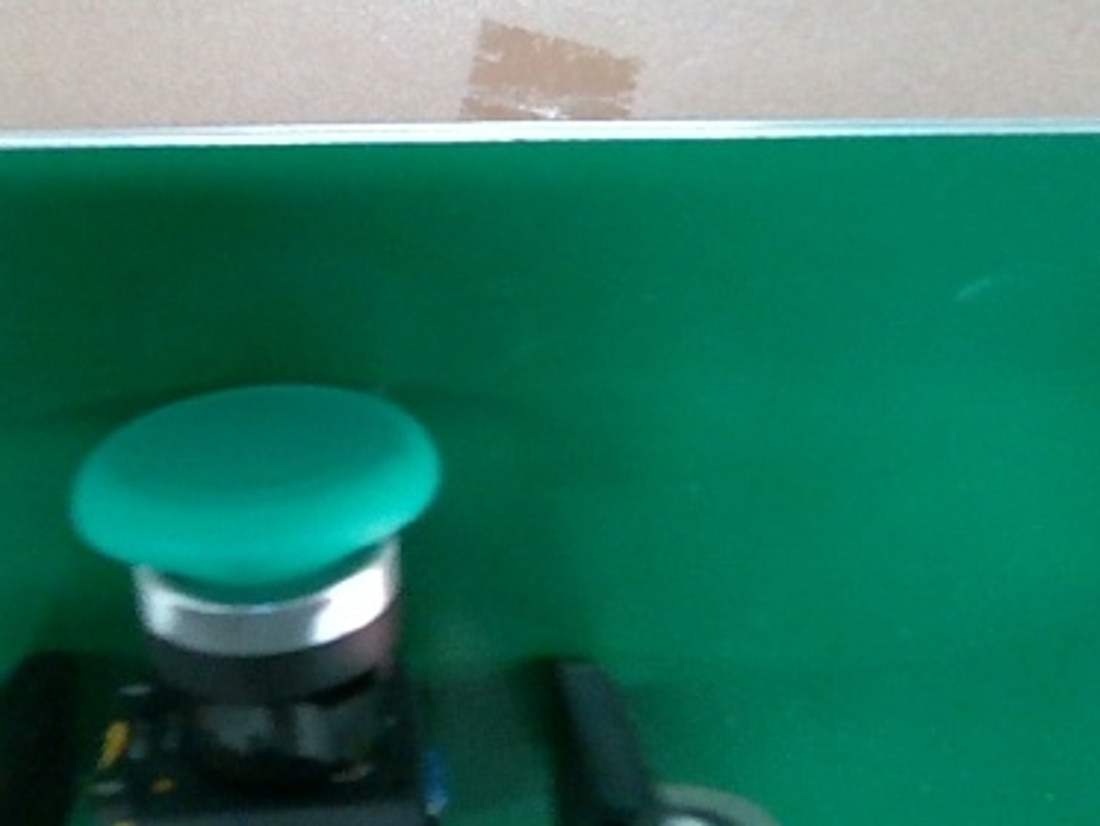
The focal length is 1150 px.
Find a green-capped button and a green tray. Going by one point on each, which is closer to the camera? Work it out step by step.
Green-capped button: at (249, 491), depth ~ 11.8 cm
Green tray: at (909, 452), depth ~ 14.2 cm
Comparison: 11.8 < 14.2
Closer to the camera: green-capped button
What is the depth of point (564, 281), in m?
0.136
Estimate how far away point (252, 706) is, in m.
0.120
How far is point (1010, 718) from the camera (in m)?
0.149
